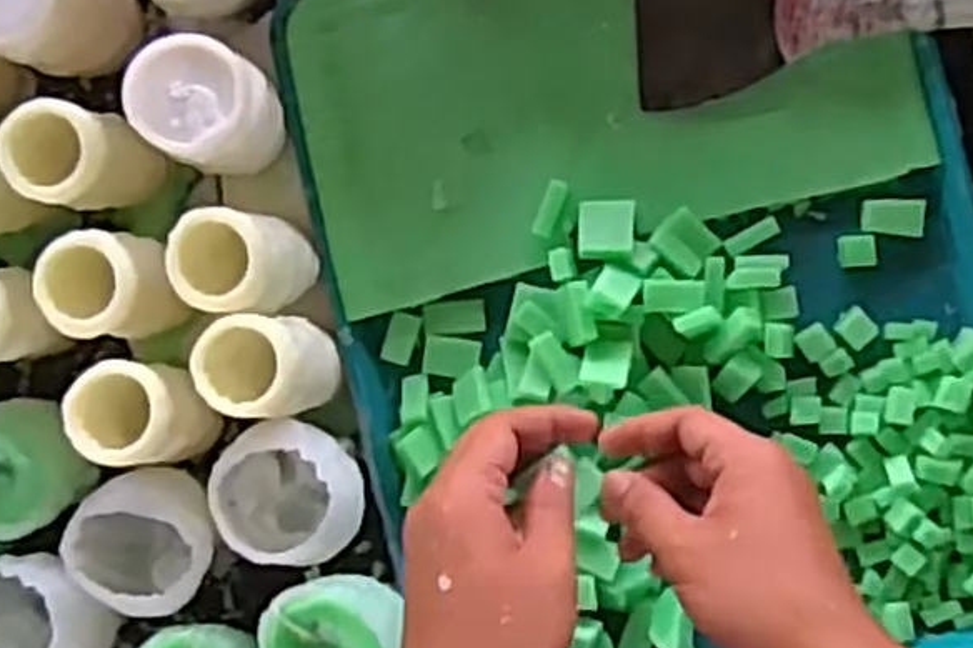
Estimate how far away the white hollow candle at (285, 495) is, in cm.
64.0
